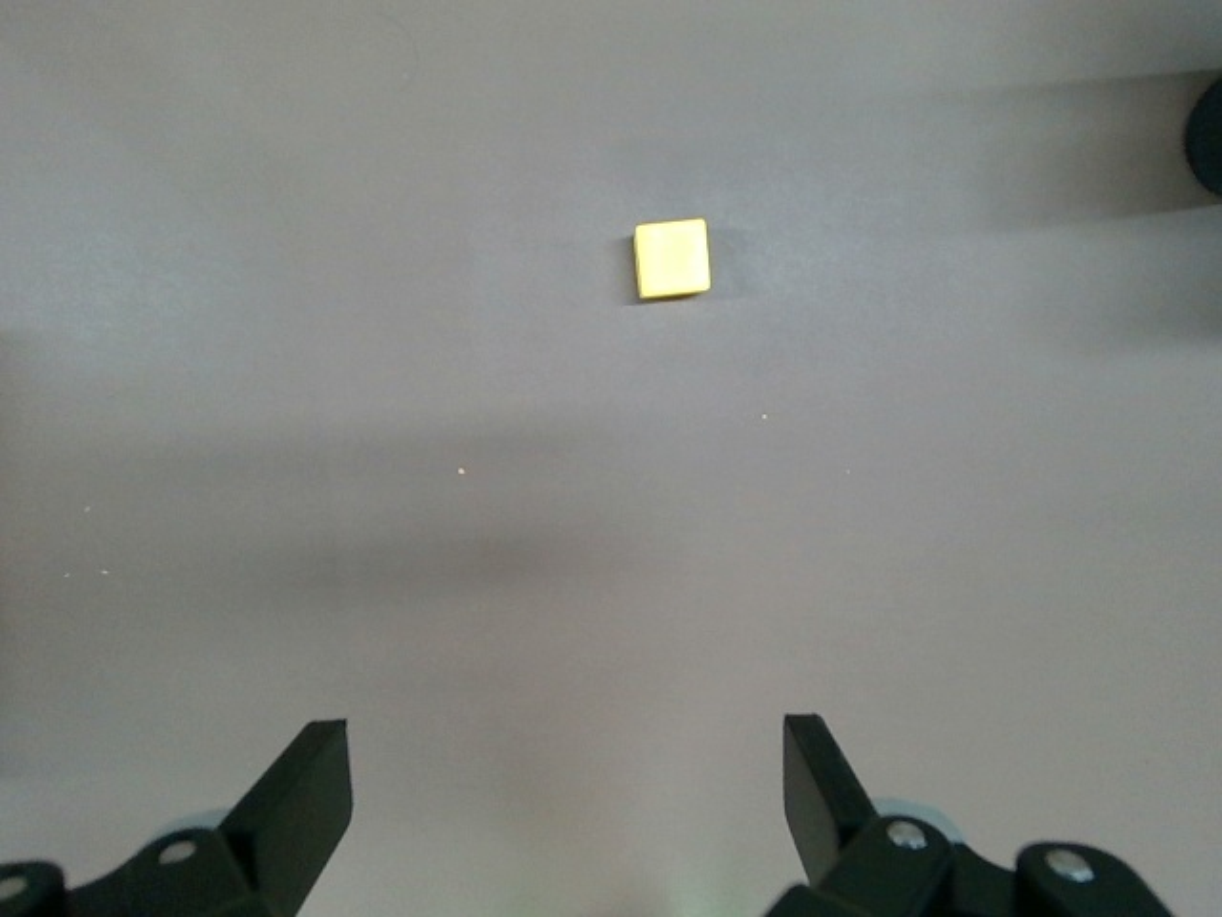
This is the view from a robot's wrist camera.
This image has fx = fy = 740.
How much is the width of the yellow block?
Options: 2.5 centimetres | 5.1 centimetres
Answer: 5.1 centimetres
